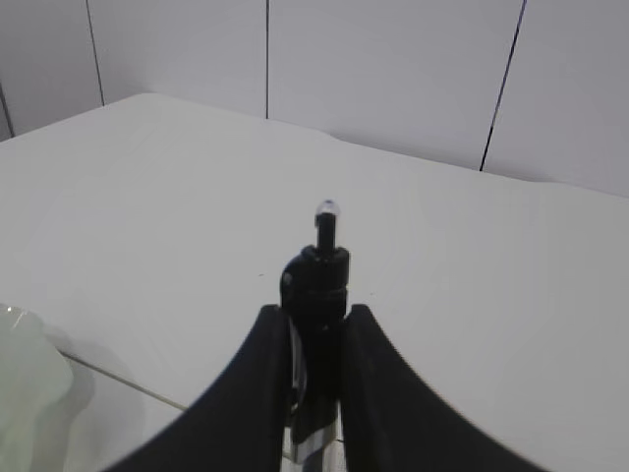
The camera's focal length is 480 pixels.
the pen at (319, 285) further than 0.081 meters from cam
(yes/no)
yes
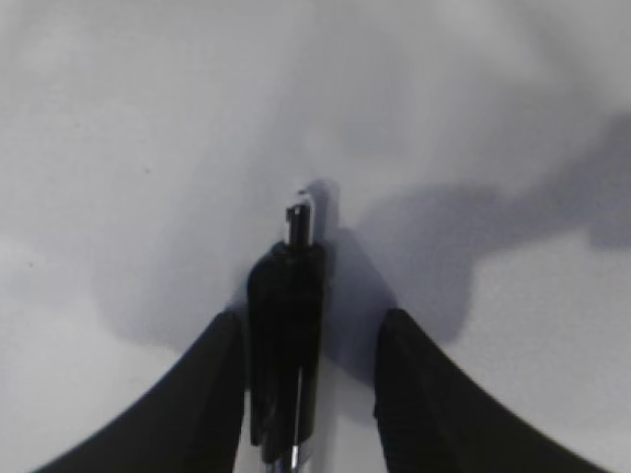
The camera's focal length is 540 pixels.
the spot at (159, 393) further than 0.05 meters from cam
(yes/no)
yes
